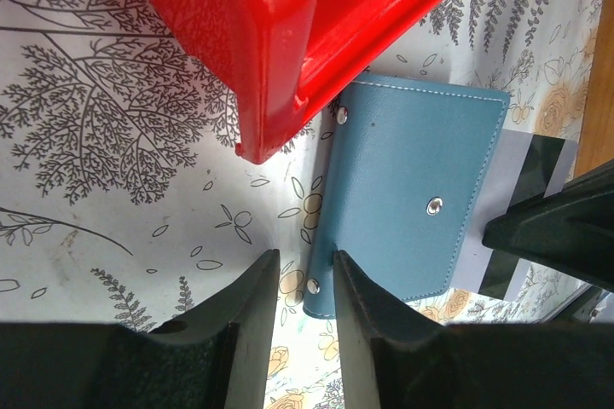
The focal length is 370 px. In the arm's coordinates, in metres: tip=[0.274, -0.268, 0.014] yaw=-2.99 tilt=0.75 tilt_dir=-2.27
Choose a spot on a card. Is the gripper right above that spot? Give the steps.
Card: pixel (515, 183)
Where the gripper would land: (304, 253)
Error right in the picture ≈ 0.095 m
Error up in the picture ≈ 0.021 m
Picture right, in the arm's axes = (cos(yaw), sin(yaw)) = (cos(-2.99), sin(-2.99)) = (-0.989, -0.151)
Picture up, in the arm's axes = (-sin(yaw), cos(yaw)) = (0.151, -0.989)
Move = error right × picture right + error up × picture up = 0.095 × (-0.989, -0.151) + 0.021 × (0.151, -0.989) = (-0.091, -0.035) m
New position = tip + move = (0.274, -0.268) + (-0.091, -0.035) = (0.183, -0.303) m
Distance to move = √((-0.091)² + (-0.035)²) = 0.097 m
Lined up (within 0.02 m)? 0.097 ≥ 0.02, so no
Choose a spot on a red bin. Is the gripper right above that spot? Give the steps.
Red bin: pixel (289, 51)
Where the gripper would land: (304, 253)
Error right in the picture ≈ -0.046 m
Error up in the picture ≈ 0.076 m
Picture right, in the arm's axes = (cos(yaw), sin(yaw)) = (cos(-2.99), sin(-2.99)) = (-0.989, -0.151)
Picture up, in the arm's axes = (-sin(yaw), cos(yaw)) = (0.151, -0.989)
Move = error right × picture right + error up × picture up = -0.046 × (-0.989, -0.151) + 0.076 × (0.151, -0.989) = (0.057, -0.068) m
New position = tip + move = (0.274, -0.268) + (0.057, -0.068) = (0.331, -0.336) m
Distance to move = √(0.057² + (-0.068)²) = 0.089 m
Lined up (within 0.02 m)? 0.089 ≥ 0.02, so no
